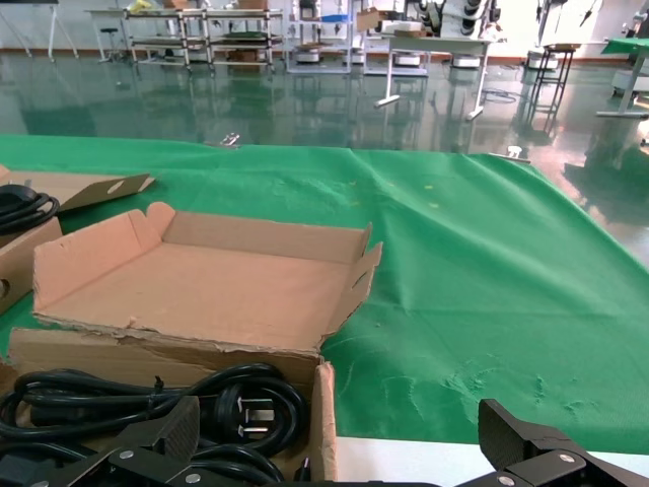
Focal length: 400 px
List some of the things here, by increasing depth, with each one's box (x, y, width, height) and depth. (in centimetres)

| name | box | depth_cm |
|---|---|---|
| black power plug | [201, 384, 74, 59] | 24.3 |
| black power cable | [0, 363, 309, 94] | 25.1 |
| open cardboard box | [11, 203, 371, 277] | 34.3 |
| black power cable | [0, 184, 60, 51] | 38.0 |
| green tablecloth | [0, 136, 649, 318] | 39.8 |
| open cardboard box | [0, 165, 153, 149] | 57.7 |
| white folding table | [374, 37, 117, 84] | 274.4 |
| black stool | [531, 44, 50, 67] | 405.1 |
| metal shelf rack | [362, 32, 69, 45] | 450.6 |
| metal shelf rack | [284, 0, 70, 74] | 471.0 |
| metal shelf rack | [124, 8, 160, 63] | 519.8 |
| black stool | [100, 27, 20, 35] | 528.8 |

